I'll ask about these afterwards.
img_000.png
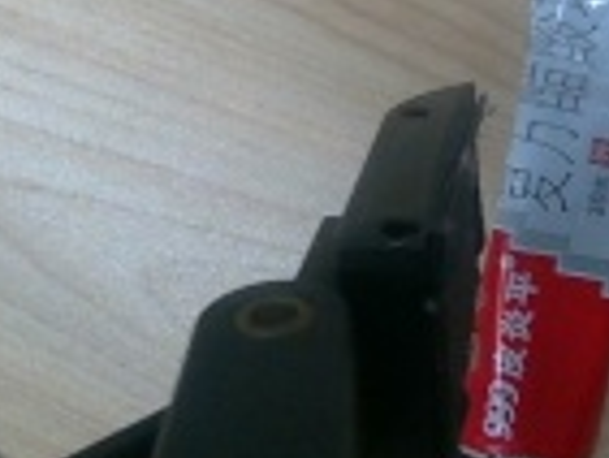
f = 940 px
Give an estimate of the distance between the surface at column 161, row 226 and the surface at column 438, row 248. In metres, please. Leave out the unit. 0.081
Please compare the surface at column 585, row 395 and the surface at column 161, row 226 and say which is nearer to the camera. surface at column 585, row 395
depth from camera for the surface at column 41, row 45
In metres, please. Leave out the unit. 0.153
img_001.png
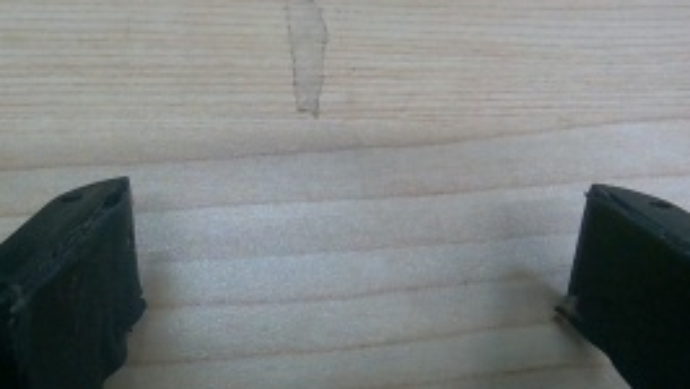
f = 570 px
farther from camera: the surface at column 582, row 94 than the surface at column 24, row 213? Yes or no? yes
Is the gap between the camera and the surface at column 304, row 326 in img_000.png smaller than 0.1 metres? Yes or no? yes
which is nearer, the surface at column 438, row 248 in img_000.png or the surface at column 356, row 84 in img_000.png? surface at column 438, row 248 in img_000.png
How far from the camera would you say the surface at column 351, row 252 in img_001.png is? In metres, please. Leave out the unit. 0.148
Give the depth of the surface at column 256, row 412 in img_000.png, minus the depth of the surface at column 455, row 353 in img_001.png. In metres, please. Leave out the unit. -0.074
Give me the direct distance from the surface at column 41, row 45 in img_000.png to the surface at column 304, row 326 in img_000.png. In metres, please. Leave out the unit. 0.095
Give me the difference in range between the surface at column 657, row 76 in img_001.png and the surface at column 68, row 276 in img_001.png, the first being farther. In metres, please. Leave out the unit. 0.110
